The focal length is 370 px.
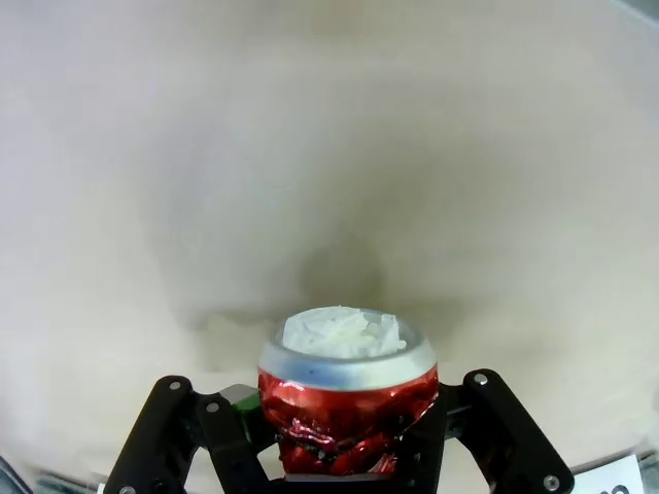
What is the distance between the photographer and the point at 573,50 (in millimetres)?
99

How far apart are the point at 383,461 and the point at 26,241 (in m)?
0.164

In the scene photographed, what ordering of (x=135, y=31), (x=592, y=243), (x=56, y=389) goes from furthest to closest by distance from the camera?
(x=56, y=389) → (x=592, y=243) → (x=135, y=31)

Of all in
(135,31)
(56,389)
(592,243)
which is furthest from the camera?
(56,389)

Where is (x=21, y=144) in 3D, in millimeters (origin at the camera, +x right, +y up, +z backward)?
(-124, 44, -109)

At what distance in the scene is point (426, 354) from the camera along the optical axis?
0.100m

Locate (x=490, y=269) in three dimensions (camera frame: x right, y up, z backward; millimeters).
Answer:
(61, -6, -134)

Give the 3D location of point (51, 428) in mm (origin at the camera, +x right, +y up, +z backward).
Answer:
(-187, -117, -182)

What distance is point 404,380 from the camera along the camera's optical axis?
92 millimetres

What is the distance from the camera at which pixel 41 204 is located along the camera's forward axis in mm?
120

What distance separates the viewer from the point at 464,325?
145mm

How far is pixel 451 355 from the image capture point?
0.496 ft

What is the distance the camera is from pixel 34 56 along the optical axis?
9.5cm

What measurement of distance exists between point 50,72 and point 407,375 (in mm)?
158

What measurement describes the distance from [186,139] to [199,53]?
1.14 inches

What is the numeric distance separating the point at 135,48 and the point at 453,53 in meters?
0.104

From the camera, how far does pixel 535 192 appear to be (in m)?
0.122

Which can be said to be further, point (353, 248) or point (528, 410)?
point (528, 410)

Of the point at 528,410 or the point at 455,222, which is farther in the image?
the point at 528,410

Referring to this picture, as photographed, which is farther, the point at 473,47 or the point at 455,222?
the point at 455,222

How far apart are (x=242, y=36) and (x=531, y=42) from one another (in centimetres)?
9.6

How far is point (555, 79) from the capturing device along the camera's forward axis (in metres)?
0.104

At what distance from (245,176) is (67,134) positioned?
0.072 metres
